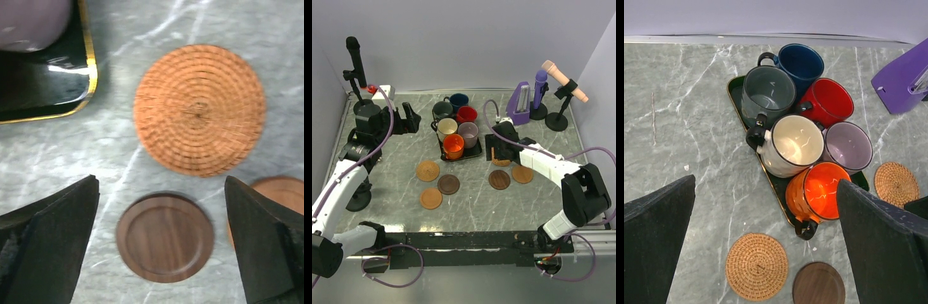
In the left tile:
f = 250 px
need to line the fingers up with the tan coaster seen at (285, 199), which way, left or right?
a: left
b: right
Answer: b
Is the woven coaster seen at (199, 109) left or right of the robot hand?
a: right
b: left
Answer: a
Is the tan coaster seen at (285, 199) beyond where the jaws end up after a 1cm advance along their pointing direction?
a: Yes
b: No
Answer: a
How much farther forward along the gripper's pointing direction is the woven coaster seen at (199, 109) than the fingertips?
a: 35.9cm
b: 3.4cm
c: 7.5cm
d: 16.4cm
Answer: c
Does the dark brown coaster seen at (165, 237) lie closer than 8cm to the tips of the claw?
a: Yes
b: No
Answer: b
